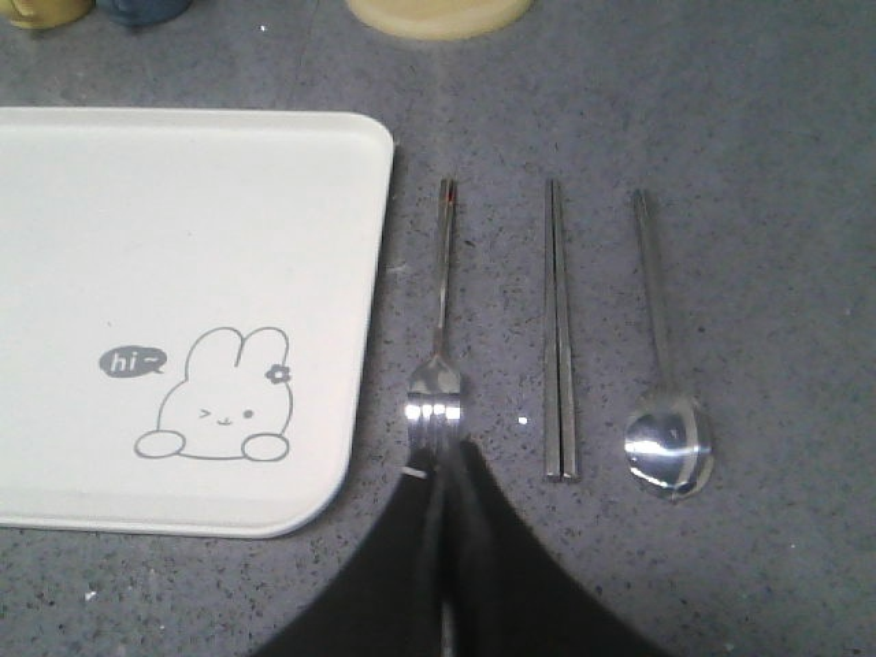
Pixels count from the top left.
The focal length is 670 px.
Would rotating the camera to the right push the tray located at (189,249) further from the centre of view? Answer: yes
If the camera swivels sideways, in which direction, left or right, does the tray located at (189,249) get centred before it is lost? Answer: left
